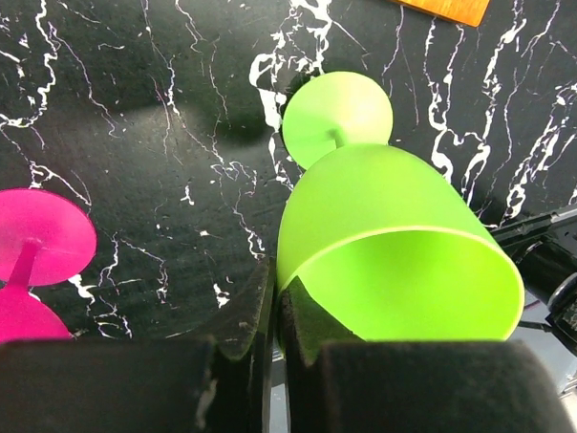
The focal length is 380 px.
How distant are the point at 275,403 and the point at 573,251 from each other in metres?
0.422

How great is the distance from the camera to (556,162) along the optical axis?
38.4 cm

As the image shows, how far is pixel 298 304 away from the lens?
9.7 cm

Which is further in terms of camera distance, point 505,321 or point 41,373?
point 505,321

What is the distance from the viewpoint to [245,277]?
31.9cm

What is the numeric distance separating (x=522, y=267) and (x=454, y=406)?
476 mm

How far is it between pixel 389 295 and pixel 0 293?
0.178 metres

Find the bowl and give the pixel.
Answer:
[395,230]

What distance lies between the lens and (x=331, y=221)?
11.4 cm

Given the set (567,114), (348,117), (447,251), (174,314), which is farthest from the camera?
(567,114)

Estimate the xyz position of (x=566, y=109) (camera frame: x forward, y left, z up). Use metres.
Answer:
(0.349, -0.257, 0.099)

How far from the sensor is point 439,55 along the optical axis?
27.3 cm

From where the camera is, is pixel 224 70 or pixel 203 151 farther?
pixel 203 151

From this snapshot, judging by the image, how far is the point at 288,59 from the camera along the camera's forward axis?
0.777 feet

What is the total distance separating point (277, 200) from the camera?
28.9 cm

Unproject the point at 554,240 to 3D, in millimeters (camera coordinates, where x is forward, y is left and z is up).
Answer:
(439, -313, -28)

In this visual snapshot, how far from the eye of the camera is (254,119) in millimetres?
250

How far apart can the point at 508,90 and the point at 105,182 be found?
1.050 ft
